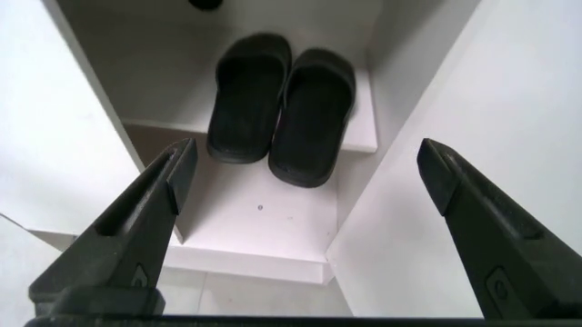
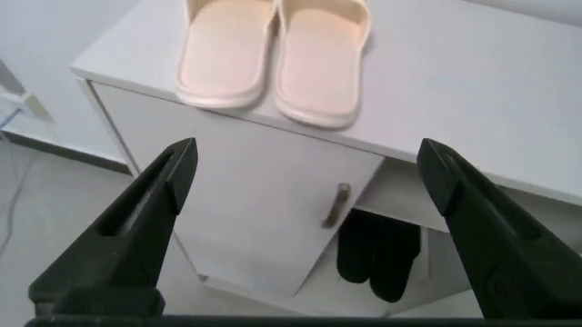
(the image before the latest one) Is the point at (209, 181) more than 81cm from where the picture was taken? nope
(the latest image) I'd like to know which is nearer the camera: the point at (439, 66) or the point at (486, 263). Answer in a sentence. Depth-wise, of the point at (439, 66) and the point at (486, 263), the nearer is the point at (486, 263).
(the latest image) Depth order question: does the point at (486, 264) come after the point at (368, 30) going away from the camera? nope
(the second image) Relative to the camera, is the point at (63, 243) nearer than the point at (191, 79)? nope
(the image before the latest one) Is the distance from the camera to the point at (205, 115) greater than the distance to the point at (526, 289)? yep
